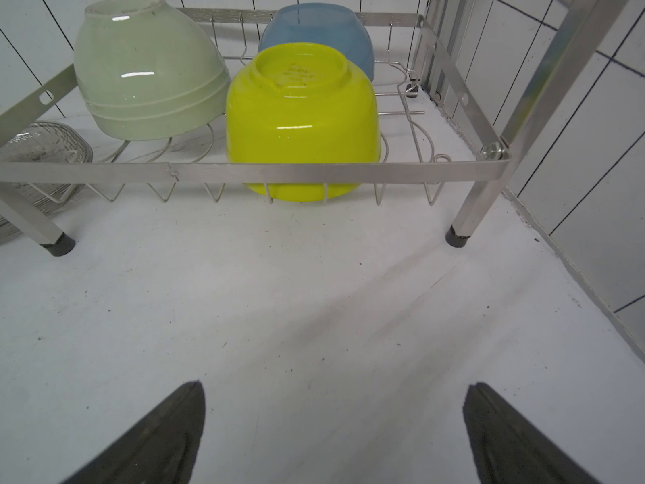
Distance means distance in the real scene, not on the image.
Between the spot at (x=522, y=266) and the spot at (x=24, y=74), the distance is 55.8 centimeters.
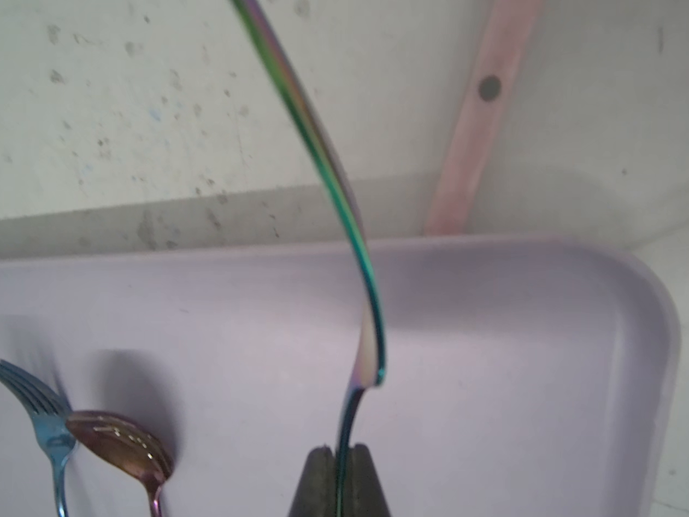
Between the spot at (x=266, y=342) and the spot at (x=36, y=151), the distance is 11.0 centimeters.
